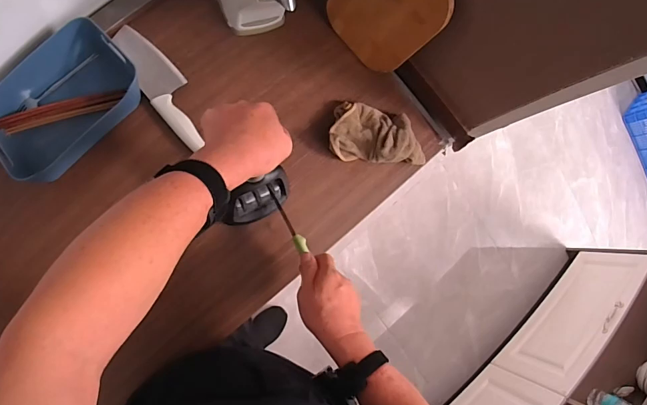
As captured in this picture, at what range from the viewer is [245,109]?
437mm

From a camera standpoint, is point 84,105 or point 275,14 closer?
point 84,105

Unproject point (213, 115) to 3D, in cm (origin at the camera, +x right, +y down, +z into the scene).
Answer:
(-11.7, -9.8, 43.5)

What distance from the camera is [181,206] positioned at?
1.043ft

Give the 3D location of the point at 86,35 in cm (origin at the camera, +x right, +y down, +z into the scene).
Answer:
(-36.8, -29.5, 55.9)

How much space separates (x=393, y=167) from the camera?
2.301 ft

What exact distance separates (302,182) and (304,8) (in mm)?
328

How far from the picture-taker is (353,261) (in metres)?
1.447

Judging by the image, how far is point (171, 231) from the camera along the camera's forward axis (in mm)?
302

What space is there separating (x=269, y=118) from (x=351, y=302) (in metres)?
0.250

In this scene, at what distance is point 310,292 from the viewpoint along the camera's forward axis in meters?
0.514

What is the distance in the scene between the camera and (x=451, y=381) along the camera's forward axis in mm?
1512

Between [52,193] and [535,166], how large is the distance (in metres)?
1.844

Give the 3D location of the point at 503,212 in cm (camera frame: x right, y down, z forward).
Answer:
(78.0, 1.4, 166.6)

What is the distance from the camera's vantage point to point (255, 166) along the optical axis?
40.3 centimetres

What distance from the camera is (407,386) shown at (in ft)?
1.456

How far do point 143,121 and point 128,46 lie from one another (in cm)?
14.7

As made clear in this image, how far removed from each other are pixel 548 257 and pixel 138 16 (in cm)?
182.8

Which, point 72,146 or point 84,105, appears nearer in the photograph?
point 72,146

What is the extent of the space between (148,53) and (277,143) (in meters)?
0.354
